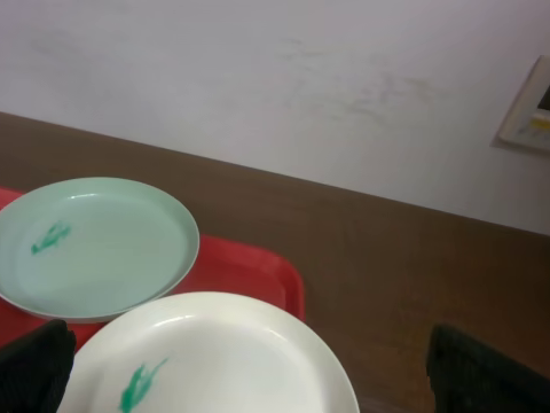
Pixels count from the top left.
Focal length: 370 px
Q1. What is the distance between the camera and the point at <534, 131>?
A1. Estimated at 589 mm.

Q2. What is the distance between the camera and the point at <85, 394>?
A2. Estimated at 224 mm.

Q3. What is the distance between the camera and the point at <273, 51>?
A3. Estimated at 546 mm.

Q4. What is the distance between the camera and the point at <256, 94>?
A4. Estimated at 575 mm.

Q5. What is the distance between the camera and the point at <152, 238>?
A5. Estimated at 379 mm.

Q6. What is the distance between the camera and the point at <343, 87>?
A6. Estimated at 569 mm.

